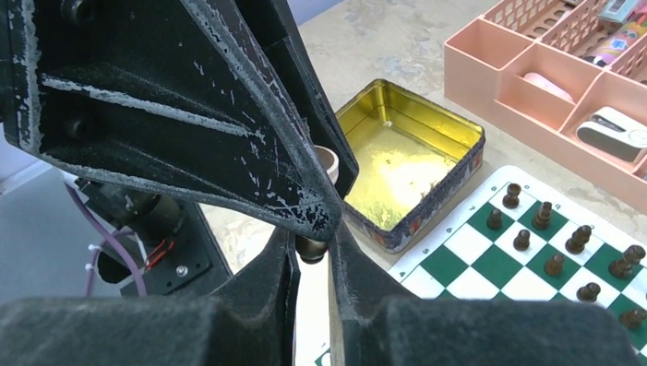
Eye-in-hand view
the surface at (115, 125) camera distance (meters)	0.104
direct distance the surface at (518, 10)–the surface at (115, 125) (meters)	0.589
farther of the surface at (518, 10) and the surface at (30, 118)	surface at (518, 10)
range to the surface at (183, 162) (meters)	0.106
